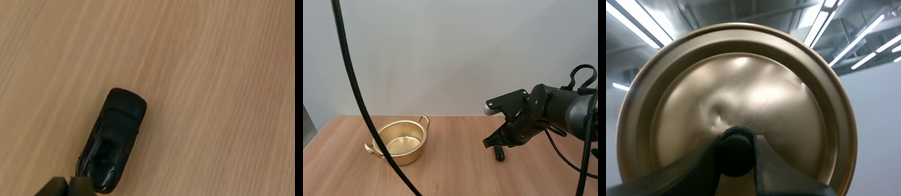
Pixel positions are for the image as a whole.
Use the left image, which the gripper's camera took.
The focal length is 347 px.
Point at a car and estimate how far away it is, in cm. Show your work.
Position in the image: (113, 140)
Endpoints: (91, 132), (131, 149)
Size in the image = sqrt((131 - 91)^2 + (149 - 132)^2) = 43 px
Real size: about 2.7 cm
Depth = focal length * real size / size in the image = 347 * 2.7 / 43 = 21.8 cm
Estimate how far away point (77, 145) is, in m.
0.227
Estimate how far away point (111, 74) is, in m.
0.243
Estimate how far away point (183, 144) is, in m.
0.236
